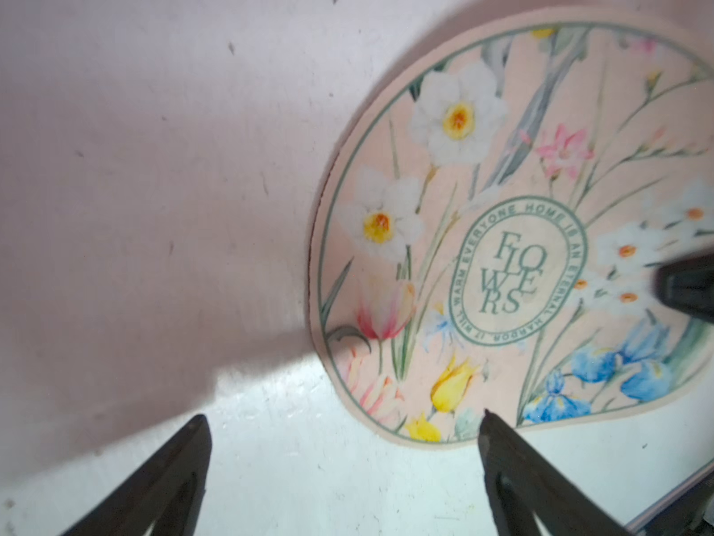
Pixel x=38, y=331 is how far from the camera? Measure in m. Answer: about 0.079 metres
I'm trying to figure out if pixel x=197, y=479 or pixel x=321, y=399 is closer to the camera. Which? Answer: pixel x=197, y=479
please estimate depth for pixel x=267, y=244
Measure in m. Answer: about 0.099 metres
Let me check the distance from pixel x=372, y=69 to pixel x=38, y=331. Measure in m. Answer: about 0.124 metres
Pixel x=379, y=395 closer than 0.2 metres to the lens? (Y/N) Answer: Y
What's the z-distance of pixel x=570, y=128 from the camera? Measure in m. Answer: about 0.128 metres
